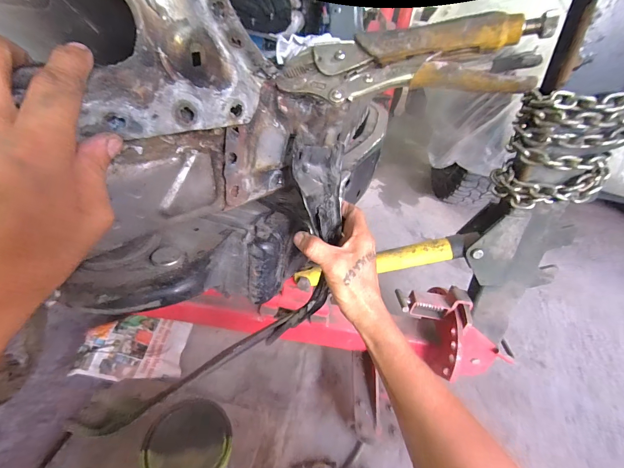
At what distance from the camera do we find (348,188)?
1.802ft

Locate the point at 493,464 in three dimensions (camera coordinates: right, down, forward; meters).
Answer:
(0.154, 0.196, 0.262)

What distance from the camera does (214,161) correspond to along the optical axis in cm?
29.0

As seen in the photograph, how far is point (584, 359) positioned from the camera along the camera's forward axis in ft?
3.732

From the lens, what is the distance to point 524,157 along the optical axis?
621 millimetres

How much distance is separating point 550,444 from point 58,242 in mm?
1244

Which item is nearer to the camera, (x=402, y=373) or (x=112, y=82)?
(x=112, y=82)

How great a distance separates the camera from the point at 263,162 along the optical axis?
1.075 feet

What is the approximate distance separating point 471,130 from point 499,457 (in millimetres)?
1790

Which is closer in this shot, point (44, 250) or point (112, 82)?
point (44, 250)

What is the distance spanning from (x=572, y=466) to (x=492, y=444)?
3.052 feet

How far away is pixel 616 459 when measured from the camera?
901mm

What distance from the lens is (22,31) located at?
0.743 feet

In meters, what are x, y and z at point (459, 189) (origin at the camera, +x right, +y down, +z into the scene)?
(0.878, -0.266, 1.851)

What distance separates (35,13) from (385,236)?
150.7 centimetres

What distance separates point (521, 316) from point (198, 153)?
1.358 meters

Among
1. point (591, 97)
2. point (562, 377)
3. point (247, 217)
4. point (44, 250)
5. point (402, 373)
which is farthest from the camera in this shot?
point (562, 377)

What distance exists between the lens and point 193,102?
24.0 cm

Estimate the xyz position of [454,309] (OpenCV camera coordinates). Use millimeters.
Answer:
(376, 200, 817)

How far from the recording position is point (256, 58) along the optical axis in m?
0.261

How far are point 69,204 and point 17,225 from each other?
0.023 meters

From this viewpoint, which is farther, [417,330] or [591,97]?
[417,330]

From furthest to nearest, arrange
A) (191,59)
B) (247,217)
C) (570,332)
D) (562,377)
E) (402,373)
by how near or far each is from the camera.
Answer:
(570,332) → (562,377) → (247,217) → (402,373) → (191,59)
